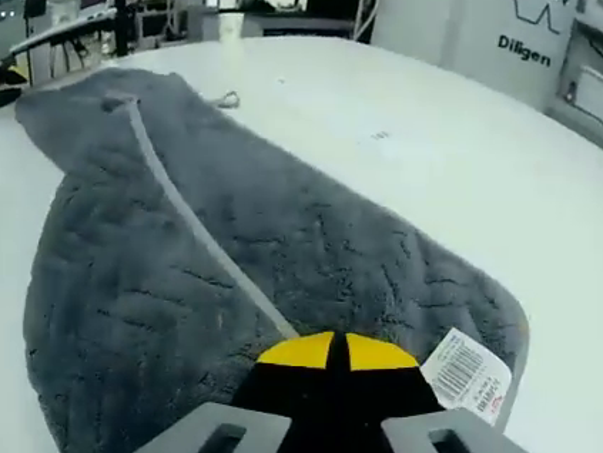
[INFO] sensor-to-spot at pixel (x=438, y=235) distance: 0.183 m
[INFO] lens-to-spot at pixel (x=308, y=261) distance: 0.141 m
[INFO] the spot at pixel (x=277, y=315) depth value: 0.123 m
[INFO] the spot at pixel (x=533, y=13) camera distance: 1.282 m
